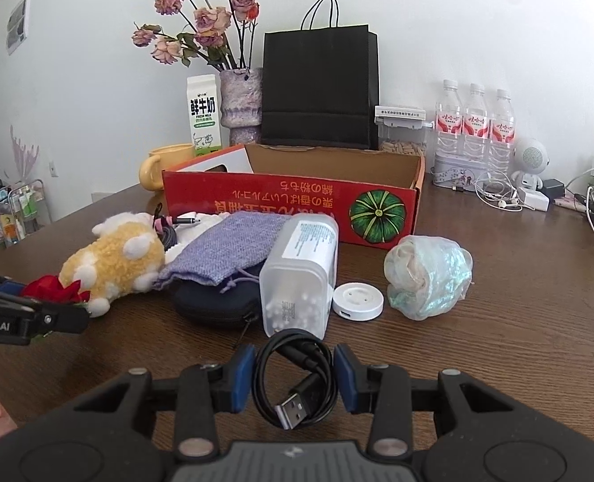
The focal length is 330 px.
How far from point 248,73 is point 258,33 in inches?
6.74

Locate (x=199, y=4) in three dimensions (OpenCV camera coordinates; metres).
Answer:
(-0.281, -0.709, 0.763)

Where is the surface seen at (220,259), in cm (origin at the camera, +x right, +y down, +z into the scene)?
(-5.6, 1.3, 23.5)

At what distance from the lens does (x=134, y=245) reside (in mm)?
243

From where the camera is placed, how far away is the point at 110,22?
911 mm

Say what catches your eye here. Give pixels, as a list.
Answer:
- coiled cable (297, 378)
- clear tub (299, 272)

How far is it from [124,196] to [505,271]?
63.8 cm

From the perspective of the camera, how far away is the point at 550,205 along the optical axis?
1.791ft

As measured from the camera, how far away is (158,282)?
0.248 m

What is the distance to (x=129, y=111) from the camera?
1027 millimetres

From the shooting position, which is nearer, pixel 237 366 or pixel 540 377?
pixel 237 366

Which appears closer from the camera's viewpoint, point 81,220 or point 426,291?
point 426,291

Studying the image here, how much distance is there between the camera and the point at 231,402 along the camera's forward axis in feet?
0.286

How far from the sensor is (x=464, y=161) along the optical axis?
1.873 feet

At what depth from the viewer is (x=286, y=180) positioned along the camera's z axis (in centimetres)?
35.2

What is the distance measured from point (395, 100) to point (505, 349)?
65.0cm

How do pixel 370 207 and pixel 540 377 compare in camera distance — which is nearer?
pixel 540 377

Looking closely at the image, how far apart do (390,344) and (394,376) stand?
0.451 ft
